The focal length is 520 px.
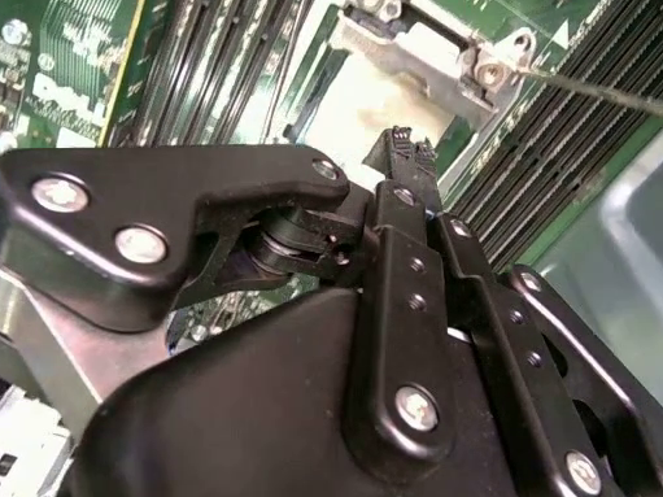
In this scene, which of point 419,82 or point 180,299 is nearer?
point 180,299

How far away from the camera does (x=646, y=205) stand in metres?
0.178

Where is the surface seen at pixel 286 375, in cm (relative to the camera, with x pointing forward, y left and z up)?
(7.1, 0.6, -1.8)

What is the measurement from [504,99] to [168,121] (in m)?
0.119

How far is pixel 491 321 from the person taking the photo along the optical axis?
0.096 m

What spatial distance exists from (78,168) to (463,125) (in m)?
0.137

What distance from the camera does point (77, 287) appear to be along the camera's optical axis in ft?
0.235

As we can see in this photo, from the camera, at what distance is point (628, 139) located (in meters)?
0.183

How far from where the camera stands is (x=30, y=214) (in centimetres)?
7.0

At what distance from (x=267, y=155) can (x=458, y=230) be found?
2.04 inches

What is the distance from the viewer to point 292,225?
0.379 feet

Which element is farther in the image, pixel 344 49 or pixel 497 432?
pixel 344 49

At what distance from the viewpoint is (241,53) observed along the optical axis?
0.578ft

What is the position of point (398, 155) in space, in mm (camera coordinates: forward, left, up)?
(153, -20, 28)

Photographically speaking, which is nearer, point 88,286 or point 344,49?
point 88,286

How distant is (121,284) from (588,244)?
0.577 feet

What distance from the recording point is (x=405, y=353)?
0.075m

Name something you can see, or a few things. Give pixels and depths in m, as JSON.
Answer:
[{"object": "cpu cover", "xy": [456, 87], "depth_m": 0.173}]
